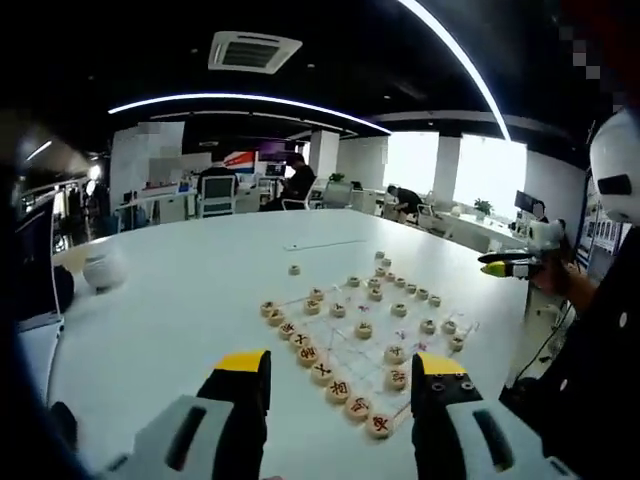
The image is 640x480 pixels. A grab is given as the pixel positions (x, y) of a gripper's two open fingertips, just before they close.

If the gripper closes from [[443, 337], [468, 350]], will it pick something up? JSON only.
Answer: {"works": true}

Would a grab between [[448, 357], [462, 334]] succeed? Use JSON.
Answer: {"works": true}

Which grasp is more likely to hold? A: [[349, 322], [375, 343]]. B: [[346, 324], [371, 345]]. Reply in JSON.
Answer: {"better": "A", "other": "slips"}

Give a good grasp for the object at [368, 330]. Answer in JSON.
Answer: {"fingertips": [[350, 332], [374, 330]]}

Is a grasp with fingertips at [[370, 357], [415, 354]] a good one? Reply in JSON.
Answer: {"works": true}

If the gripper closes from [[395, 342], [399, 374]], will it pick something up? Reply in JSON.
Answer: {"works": false, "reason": "blocked"}

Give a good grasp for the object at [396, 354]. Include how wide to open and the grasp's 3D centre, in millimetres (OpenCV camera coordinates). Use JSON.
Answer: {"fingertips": [[377, 351], [410, 362]], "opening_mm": 48, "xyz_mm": [77, 129, 250]}

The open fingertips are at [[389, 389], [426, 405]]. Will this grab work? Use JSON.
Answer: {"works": false, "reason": "finger_hits_object"}

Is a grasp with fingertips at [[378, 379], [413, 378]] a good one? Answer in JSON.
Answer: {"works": true}

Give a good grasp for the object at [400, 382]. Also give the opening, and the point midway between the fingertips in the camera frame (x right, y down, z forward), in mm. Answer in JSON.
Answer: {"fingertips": [[378, 373], [414, 387]], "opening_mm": 48, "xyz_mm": [72, 144, 212]}

